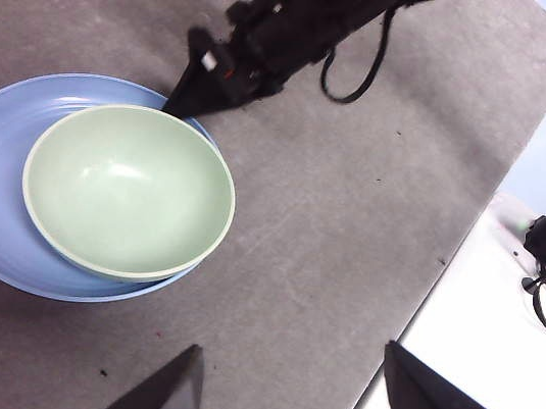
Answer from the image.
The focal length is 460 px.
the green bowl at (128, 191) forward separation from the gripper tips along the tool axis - 0.256 m
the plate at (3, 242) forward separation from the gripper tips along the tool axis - 0.188 m
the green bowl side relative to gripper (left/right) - Left
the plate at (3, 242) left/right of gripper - Left
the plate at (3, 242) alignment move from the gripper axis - Left 0.197 m; down 0.036 m
